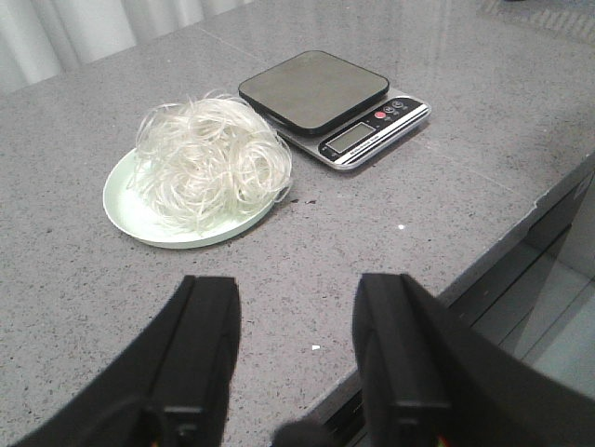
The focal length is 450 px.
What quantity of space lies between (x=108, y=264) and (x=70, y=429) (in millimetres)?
367

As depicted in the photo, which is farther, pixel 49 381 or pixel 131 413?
pixel 49 381

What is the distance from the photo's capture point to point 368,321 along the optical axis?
0.325 ft

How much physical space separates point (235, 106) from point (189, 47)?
13.59 inches

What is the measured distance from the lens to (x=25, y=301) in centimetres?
38.5

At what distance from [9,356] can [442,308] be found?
0.368 metres

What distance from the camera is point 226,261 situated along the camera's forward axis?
1.294 feet

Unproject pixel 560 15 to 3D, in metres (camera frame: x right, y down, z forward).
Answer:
(0.388, -0.277, 0.680)

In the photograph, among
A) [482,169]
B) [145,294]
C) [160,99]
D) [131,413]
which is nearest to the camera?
[131,413]

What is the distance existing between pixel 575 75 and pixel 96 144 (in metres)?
0.583

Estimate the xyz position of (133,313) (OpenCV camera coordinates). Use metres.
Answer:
(-0.131, 0.088, 0.365)

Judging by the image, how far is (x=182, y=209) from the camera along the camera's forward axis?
406 millimetres

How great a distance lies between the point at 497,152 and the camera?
468mm

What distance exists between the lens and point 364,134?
1.556 feet

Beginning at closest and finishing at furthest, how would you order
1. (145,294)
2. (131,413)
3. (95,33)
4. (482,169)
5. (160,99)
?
(131,413) → (145,294) → (482,169) → (160,99) → (95,33)

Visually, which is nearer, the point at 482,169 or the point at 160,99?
the point at 482,169

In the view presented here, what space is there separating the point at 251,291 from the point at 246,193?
0.086 m

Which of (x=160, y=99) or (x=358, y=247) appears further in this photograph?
(x=160, y=99)

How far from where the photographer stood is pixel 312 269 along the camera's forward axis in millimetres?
379

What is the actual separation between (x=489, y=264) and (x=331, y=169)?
0.175m

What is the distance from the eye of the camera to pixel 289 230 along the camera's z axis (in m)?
0.414

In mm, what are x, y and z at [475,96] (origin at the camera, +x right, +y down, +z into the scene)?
(211, -127, 547)

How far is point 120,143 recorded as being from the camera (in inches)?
21.43
